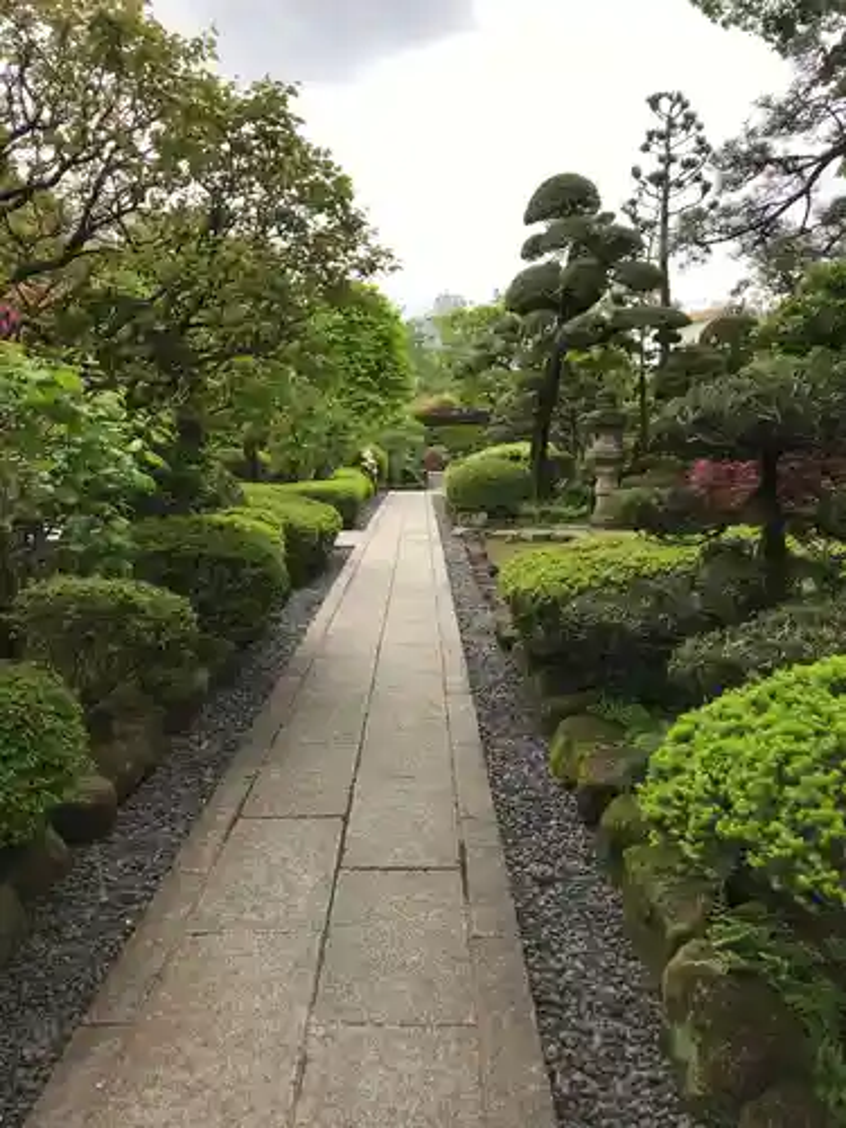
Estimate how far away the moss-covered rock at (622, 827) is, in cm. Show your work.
Endpoints: (619, 794), (619, 862)
Actual size ≈ 22.6 cm
Size in pixels = 862 - 794 = 68 px
Focal length ≈ 910 px
Distance = focal length · actual size / size in pixels = 910 · 22.6 / 68 = 302.4 cm
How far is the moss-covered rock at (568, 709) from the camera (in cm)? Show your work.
Endpoints: (543, 728), (593, 695)
Actual size ≈ 29.2 cm
Size in pixels = √((593 - 543)² + (728 - 695)²) = 60 px
Distance = focal length · actual size / size in pixels = 910 · 29.2 / 60 = 442.9 cm
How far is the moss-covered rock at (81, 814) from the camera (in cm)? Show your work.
Endpoints: (114, 786), (64, 841)
Actual size ≈ 27.7 cm
Size in pixels = √((114 - 64)² + (841 - 786)²) = 74 px
Distance = focal length · actual size / size in pixels = 910 · 27.7 / 74 = 340.6 cm
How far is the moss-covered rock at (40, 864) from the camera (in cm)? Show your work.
Endpoints: (0, 883), (66, 843)
Actual size ≈ 25.4 cm
Size in pixels = √((66 - 0)² + (883 - 843)²) = 77 px
Distance = focal length · actual size / size in pixels = 910 · 25.4 / 77 = 300.2 cm
